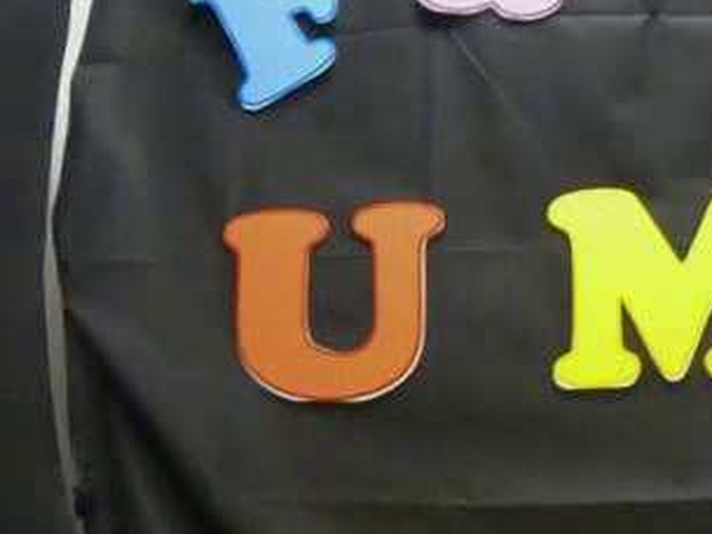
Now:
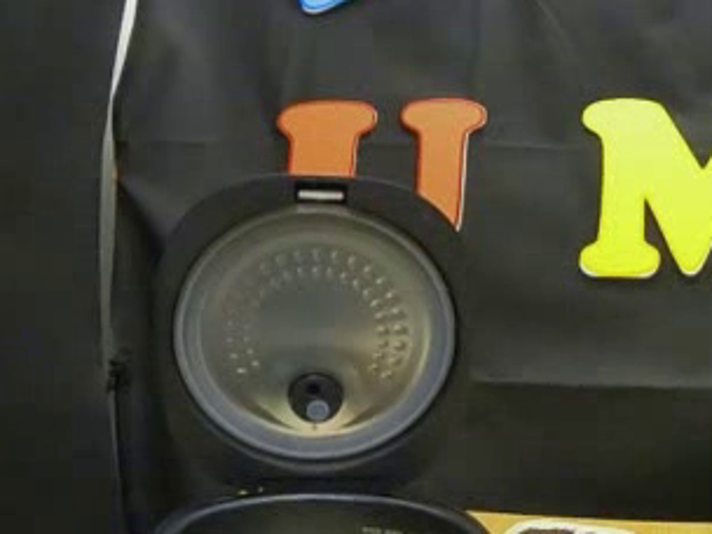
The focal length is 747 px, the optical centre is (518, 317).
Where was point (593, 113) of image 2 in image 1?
[559, 207]
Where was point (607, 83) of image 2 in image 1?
[573, 171]
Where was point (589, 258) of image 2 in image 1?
[564, 370]
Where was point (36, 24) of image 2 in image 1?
out of view
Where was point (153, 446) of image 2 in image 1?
out of view
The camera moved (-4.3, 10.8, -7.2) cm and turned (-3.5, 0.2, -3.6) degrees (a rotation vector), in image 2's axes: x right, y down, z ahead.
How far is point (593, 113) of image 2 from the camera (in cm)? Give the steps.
In image 1: (559, 207)
Lens distortion: too large to triangulate
Depth by eye ≈ 98.4 cm
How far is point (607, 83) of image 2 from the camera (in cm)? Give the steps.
In image 1: (573, 171)
Lens distortion: too large to triangulate
Depth by eye ≈ 98.5 cm
